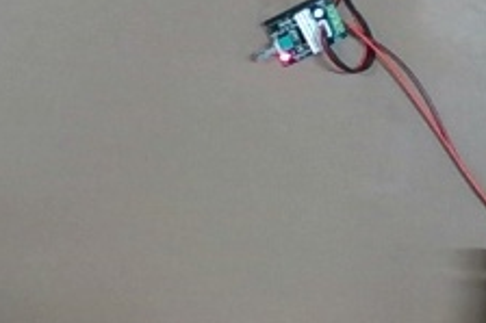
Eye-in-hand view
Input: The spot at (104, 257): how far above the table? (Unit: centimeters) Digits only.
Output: 0.0
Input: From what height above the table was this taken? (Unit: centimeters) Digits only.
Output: 60.1
